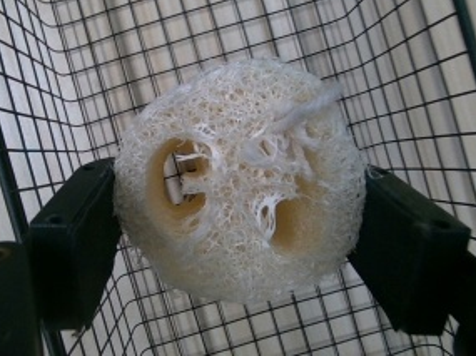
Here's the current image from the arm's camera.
[request] How wide is the pale loofah sponge, for grasping purposes?
[reply] 54 mm
[request] Now determine: the basket or the pale loofah sponge, which is farther from the camera?
[reply] the basket
